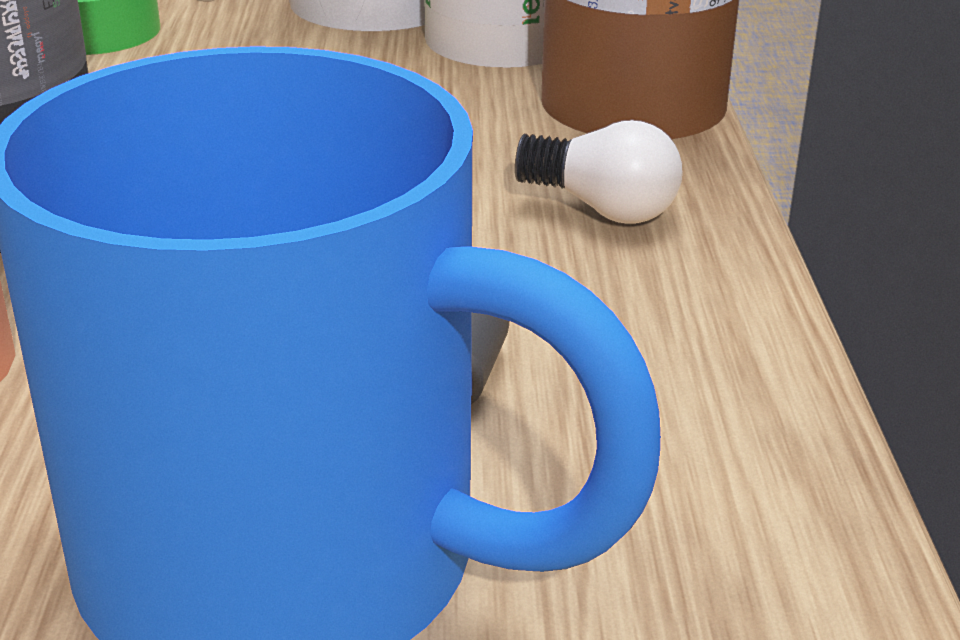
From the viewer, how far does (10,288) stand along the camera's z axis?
207 mm

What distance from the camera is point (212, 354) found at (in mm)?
190

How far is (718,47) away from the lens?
406 millimetres

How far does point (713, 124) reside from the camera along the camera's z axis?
0.421m

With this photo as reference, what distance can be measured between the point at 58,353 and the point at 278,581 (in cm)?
5.0

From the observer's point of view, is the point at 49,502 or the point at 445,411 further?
the point at 49,502

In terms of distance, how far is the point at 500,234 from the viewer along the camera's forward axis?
361 mm

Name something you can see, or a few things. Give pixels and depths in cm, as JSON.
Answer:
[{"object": "bulb", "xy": [607, 169], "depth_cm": 35.1}]

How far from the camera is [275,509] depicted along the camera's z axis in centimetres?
20.6

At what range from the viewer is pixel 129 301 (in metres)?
0.186

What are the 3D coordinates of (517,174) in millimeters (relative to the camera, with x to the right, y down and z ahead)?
(10, -40, 366)

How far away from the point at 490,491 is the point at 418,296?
0.079 m

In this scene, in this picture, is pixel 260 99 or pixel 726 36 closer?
pixel 260 99

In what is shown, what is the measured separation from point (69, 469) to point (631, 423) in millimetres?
89

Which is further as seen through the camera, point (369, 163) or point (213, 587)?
point (369, 163)

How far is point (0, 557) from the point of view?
0.829 ft

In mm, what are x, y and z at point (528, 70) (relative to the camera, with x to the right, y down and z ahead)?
(17, -85, 460)

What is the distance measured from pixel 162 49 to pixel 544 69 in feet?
0.463
